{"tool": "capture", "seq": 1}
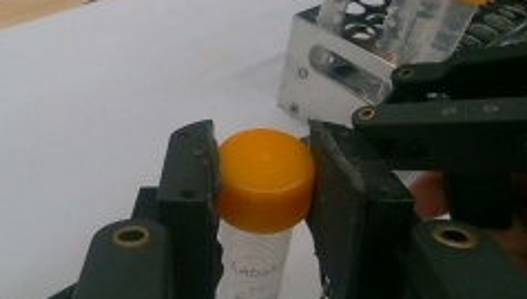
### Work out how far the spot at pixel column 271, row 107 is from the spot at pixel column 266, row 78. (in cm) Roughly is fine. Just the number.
4

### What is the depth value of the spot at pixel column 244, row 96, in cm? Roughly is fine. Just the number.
37

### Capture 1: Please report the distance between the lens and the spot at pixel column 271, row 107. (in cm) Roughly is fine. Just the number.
36

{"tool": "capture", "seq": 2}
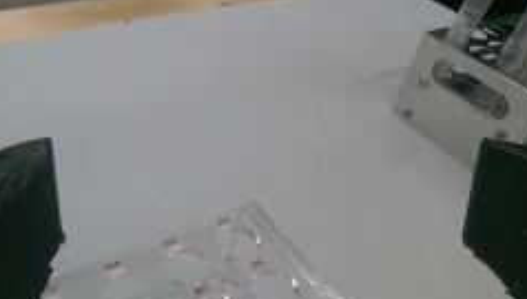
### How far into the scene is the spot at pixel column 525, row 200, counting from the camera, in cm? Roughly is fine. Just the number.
9

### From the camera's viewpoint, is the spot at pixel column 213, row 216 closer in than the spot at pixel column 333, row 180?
Yes

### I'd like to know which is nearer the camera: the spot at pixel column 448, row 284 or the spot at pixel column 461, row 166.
spot at pixel column 448, row 284

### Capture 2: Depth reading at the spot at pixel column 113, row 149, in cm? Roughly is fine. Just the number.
32

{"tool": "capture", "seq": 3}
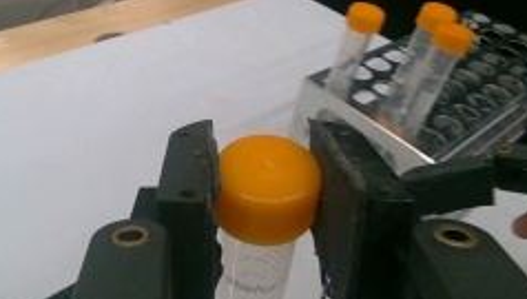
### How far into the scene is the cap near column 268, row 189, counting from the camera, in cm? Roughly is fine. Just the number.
10

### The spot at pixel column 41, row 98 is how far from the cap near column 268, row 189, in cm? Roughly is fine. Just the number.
34

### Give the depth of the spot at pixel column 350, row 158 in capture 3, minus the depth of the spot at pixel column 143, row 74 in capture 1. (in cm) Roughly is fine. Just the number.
-28

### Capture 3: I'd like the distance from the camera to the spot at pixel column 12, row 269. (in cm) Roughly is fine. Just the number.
26

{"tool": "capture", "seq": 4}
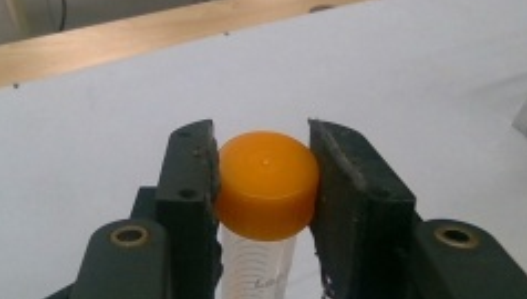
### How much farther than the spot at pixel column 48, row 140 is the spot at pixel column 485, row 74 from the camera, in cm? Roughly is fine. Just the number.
13

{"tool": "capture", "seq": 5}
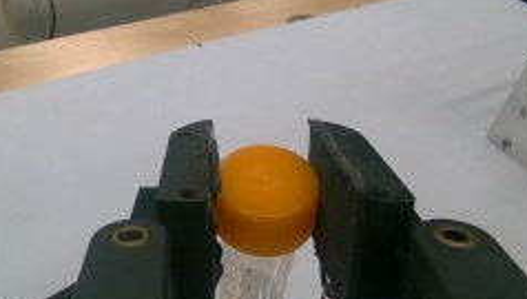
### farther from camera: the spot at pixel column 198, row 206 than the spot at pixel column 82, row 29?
No

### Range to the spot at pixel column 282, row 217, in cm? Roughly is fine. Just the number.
9

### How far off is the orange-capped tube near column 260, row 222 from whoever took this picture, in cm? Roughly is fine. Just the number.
9

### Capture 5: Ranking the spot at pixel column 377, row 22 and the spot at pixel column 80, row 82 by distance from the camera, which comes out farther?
spot at pixel column 377, row 22

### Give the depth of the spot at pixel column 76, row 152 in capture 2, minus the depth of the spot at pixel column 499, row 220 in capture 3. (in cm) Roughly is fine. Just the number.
-6

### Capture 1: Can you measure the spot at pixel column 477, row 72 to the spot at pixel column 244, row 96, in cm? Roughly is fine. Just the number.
23

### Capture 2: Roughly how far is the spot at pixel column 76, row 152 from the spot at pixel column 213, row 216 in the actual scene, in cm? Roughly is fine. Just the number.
10

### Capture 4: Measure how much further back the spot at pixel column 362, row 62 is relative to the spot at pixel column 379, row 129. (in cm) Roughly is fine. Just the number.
7

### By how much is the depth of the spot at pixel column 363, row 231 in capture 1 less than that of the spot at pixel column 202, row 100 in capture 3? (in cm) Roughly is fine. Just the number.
34

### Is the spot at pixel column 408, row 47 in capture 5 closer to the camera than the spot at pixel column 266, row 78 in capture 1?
No

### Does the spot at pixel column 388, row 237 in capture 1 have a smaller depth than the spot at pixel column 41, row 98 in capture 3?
Yes

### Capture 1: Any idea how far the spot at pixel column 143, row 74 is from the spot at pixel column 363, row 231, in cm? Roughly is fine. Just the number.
32

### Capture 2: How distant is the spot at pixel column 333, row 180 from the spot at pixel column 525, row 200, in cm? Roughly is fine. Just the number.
25

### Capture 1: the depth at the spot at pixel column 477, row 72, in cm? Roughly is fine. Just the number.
15

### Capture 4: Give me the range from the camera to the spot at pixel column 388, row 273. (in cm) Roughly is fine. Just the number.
8

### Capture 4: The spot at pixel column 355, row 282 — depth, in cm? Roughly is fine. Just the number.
8

